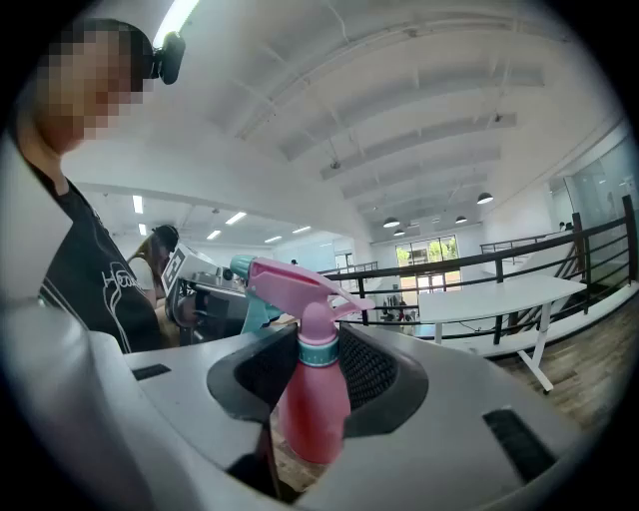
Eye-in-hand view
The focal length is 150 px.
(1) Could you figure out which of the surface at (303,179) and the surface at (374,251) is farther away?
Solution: The surface at (374,251).
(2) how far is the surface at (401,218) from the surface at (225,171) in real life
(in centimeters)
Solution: 746 cm.
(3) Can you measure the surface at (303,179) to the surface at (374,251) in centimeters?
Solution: 545 cm.
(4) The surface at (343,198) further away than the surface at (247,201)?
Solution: Yes.
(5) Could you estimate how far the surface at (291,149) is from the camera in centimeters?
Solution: 297 cm.
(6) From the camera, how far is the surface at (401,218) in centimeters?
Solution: 692 cm.
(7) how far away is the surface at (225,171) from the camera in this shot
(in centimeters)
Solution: 211 cm.
